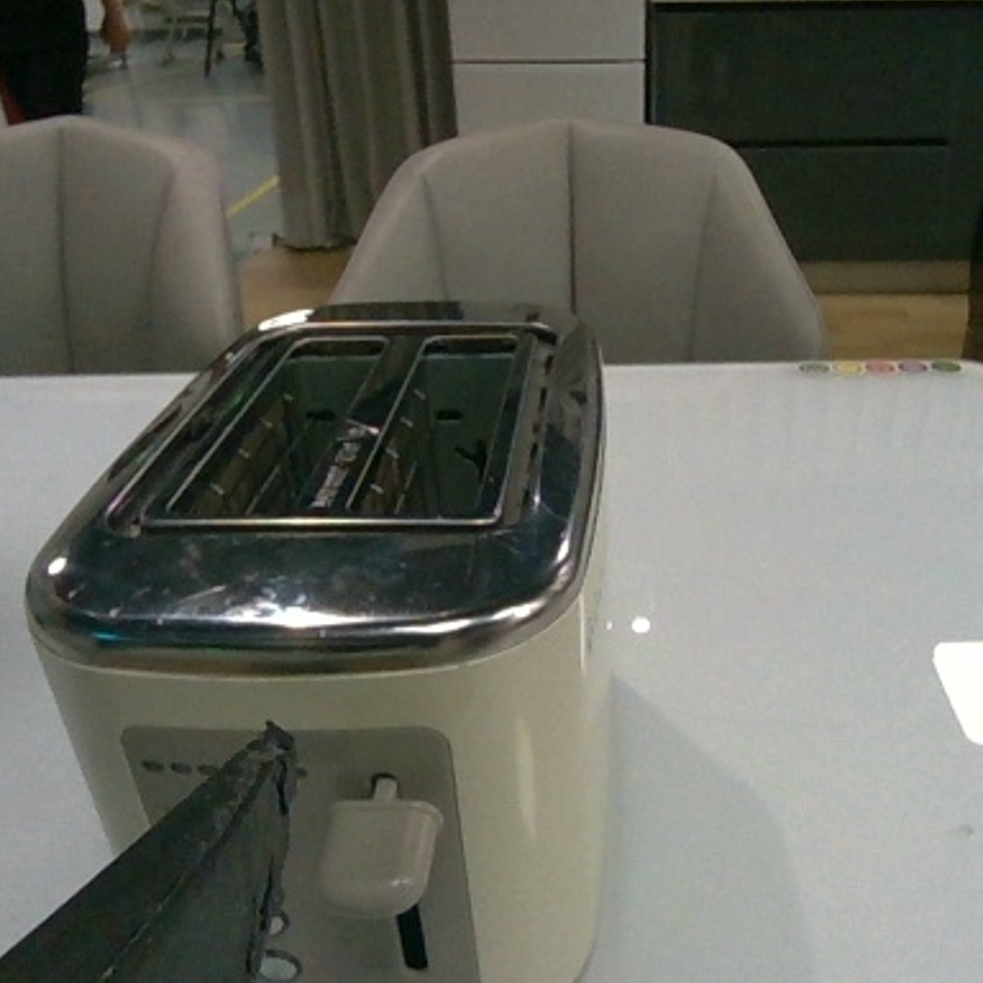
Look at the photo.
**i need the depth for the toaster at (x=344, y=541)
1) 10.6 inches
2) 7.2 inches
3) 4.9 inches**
1) 10.6 inches

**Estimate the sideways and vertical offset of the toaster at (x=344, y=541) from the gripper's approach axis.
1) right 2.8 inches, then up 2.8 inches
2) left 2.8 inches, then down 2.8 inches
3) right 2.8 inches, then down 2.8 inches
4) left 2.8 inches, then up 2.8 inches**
2) left 2.8 inches, then down 2.8 inches

